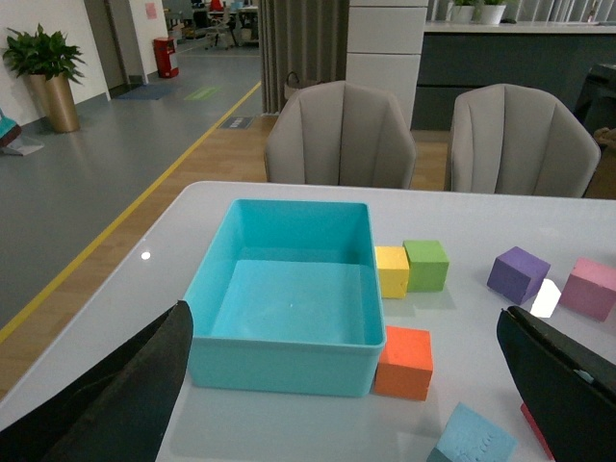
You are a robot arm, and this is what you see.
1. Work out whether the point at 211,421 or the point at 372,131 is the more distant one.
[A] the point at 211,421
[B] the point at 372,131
B
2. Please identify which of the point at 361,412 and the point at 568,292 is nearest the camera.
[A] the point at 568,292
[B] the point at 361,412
B
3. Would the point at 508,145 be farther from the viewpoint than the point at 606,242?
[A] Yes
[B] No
A
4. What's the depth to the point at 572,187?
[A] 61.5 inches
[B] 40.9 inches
B
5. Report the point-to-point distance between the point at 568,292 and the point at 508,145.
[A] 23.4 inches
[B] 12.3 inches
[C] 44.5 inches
A
